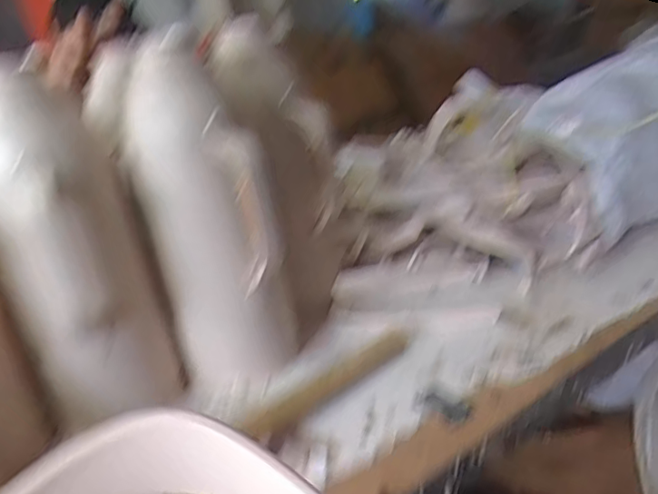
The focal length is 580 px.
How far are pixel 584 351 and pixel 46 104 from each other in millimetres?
574

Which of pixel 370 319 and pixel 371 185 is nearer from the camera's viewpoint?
pixel 370 319

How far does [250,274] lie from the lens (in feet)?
1.886

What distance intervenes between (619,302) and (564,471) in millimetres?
550

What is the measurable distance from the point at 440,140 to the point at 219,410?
1.839ft

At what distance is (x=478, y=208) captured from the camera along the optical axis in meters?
0.836

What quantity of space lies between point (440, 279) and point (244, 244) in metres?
0.344

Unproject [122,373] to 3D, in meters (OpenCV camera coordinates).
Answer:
(-0.205, 0.126, 0.575)

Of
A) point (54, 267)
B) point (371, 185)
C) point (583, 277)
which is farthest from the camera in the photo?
point (371, 185)

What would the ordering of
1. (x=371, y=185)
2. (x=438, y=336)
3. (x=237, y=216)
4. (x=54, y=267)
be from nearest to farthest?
(x=54, y=267), (x=237, y=216), (x=438, y=336), (x=371, y=185)

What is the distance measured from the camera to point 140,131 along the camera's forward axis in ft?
1.840

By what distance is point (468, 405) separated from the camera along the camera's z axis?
0.540 m

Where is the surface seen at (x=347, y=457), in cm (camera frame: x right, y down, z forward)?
(1.6, 18.1, 49.8)

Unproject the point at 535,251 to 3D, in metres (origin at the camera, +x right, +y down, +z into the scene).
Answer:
(0.273, 0.007, 0.767)

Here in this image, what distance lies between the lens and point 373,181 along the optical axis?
0.863 m

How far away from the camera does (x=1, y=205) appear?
48.9 cm

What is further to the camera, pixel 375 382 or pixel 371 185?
pixel 371 185

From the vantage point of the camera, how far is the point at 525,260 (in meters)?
0.773

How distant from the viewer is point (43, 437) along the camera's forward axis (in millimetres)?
580

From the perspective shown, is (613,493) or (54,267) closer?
(54,267)

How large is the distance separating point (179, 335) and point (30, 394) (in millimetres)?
152

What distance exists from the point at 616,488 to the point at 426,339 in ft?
2.254

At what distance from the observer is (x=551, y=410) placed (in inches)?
21.90
